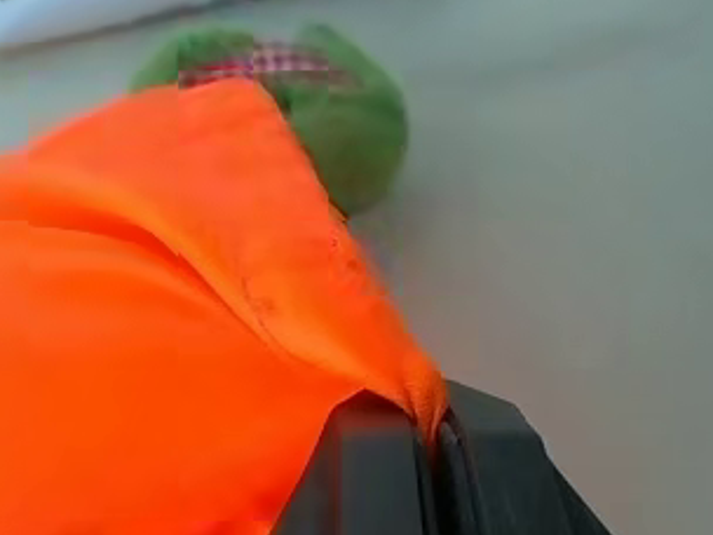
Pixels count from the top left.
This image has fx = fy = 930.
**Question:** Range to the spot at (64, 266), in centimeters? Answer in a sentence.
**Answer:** The spot at (64, 266) lies at roughly 13.5 centimetres from the camera.

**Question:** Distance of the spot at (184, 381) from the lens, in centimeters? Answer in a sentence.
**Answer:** In this image, the depth of the spot at (184, 381) is roughly 11.9 centimetres.

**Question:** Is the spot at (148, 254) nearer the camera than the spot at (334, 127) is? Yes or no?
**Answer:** yes

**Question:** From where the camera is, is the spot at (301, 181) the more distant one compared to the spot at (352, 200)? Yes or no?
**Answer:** no

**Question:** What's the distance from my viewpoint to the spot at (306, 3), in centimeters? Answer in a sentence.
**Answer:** From where the picture was taken, the spot at (306, 3) is about 28.9 centimetres away.

